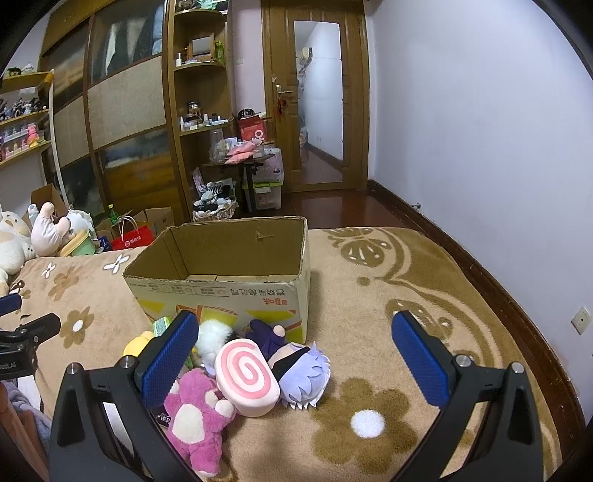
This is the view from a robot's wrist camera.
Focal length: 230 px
- pink swirl roll pixel: (246, 376)
- measured depth of the purple-haired doll at pixel (304, 374): 19.6 centimeters
- closest to lens, the spot at pixel (221, 86) or the spot at pixel (245, 435): the spot at pixel (245, 435)
- the spot at pixel (215, 294) depth (from camera): 23.6 centimeters
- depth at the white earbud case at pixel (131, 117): not in the image
- the pink bear at pixel (193, 410) camera distance: 16.4 centimeters
- open empty cardboard box position in the image: (230, 292)
